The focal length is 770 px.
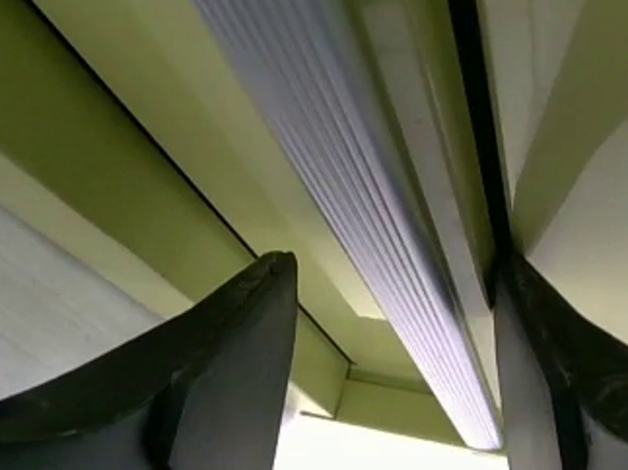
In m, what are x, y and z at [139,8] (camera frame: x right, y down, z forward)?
(-0.022, -0.029, 0.099)

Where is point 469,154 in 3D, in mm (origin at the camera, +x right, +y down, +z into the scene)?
(21, -11, 100)

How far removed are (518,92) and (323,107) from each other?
0.024 meters

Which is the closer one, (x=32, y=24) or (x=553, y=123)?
(x=553, y=123)

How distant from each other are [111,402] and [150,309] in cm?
9.6

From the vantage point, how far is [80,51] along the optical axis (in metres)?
0.116

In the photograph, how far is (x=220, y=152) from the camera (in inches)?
5.29

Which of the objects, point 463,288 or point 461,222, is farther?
point 463,288

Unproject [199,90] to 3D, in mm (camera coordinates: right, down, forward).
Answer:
(-17, -22, 115)

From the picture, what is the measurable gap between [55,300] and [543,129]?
0.104m

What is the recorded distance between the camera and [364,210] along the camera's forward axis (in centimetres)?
10.2

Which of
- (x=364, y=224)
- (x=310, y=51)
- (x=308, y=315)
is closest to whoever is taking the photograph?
(x=310, y=51)

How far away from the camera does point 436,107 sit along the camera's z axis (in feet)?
0.271

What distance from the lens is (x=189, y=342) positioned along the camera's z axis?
0.100 meters

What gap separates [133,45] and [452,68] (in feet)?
0.158

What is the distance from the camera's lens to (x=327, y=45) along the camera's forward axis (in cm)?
7.1

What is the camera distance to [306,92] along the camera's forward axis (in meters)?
0.080

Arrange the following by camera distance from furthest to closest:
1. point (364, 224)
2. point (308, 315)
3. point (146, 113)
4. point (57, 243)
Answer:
point (308, 315)
point (57, 243)
point (146, 113)
point (364, 224)

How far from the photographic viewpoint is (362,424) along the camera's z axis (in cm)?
26.4

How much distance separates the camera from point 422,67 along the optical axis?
0.249 ft

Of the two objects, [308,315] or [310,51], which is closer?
[310,51]

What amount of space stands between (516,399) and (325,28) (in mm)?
68
